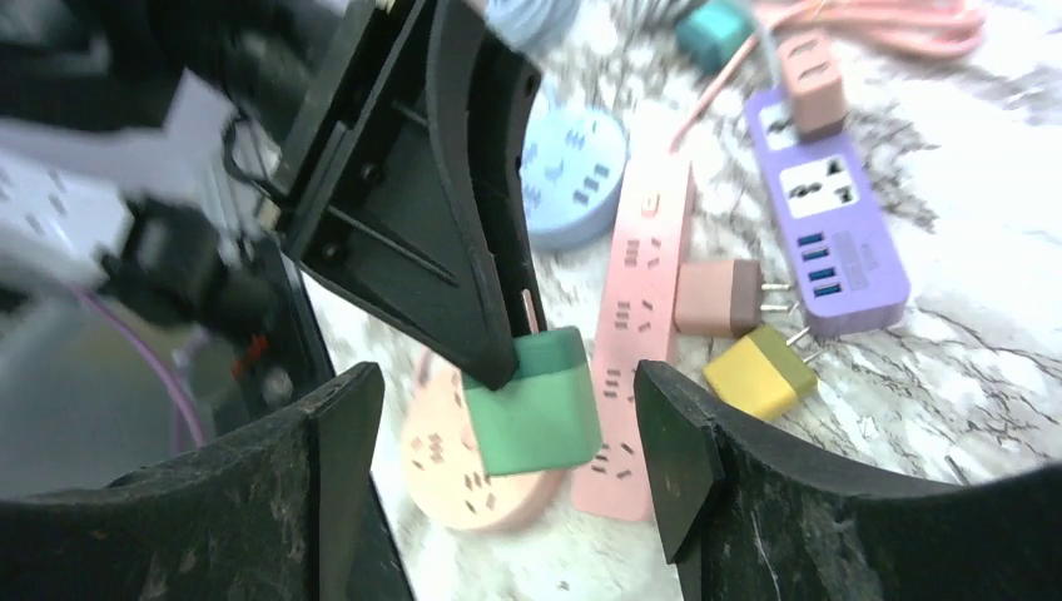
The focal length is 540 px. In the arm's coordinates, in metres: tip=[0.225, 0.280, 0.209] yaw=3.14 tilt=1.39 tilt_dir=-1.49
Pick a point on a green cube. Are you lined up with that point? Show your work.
Green cube: at (536, 425)
Spot straight below the gripper: (555, 403)
Offset right in the image ≈ -0.008 m
Offset up in the image ≈ -0.005 m
Image right, in the arm's axes = (cos(yaw), sin(yaw)) = (cos(3.14), sin(3.14)) = (-1.000, 0.002)
Image up, in the arm's axes = (-sin(yaw), cos(yaw)) = (-0.002, -1.000)
Move = offset right × image right + offset up × image up = -0.008 × (-1.000, 0.002) + (-0.005) × (-0.002, -1.000) = (0.008, 0.005) m
Goal = tip + move = (0.225, 0.280) + (0.008, 0.005) = (0.233, 0.285) m
Distance to move = √(0.008² + 0.005²) = 0.009 m
Lined up (within 0.02 m)? 0.009 < 0.02, so yes
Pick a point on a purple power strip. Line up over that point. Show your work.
Purple power strip: at (853, 282)
Spot straight below the gripper: (555, 403)
Offset right in the image ≈ 0.115 m
Offset up in the image ≈ 0.084 m
Image right, in the arm's axes = (cos(yaw), sin(yaw)) = (cos(3.14), sin(3.14)) = (-1.000, 0.002)
Image up, in the arm's axes = (-sin(yaw), cos(yaw)) = (-0.002, -1.000)
Move = offset right × image right + offset up × image up = 0.115 × (-1.000, 0.002) + 0.084 × (-0.002, -1.000) = (-0.115, -0.084) m
Goal = tip + move = (0.225, 0.280) + (-0.115, -0.084) = (0.110, 0.196) m
Distance to move = √((-0.115)² + (-0.084)²) = 0.142 m
Lined up before moving (within 0.02 m)? 0.142 ≥ 0.02, so no
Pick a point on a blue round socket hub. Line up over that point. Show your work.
Blue round socket hub: at (572, 162)
Spot straight below the gripper: (555, 403)
Offset right in the image ≈ -0.030 m (measured in the arm's xy plane; from this camera angle, the point appears right of the landing spot)
Offset up in the image ≈ 0.220 m
Image right, in the arm's axes = (cos(yaw), sin(yaw)) = (cos(3.14), sin(3.14)) = (-1.000, 0.002)
Image up, in the arm's axes = (-sin(yaw), cos(yaw)) = (-0.002, -1.000)
Move = offset right × image right + offset up × image up = -0.030 × (-1.000, 0.002) + 0.220 × (-0.002, -1.000) = (0.030, -0.220) m
Goal = tip + move = (0.225, 0.280) + (0.030, -0.220) = (0.255, 0.060) m
Distance to move = √(0.030² + (-0.220)²) = 0.222 m
Lined up before moving (within 0.02 m)? 0.222 ≥ 0.02, so no
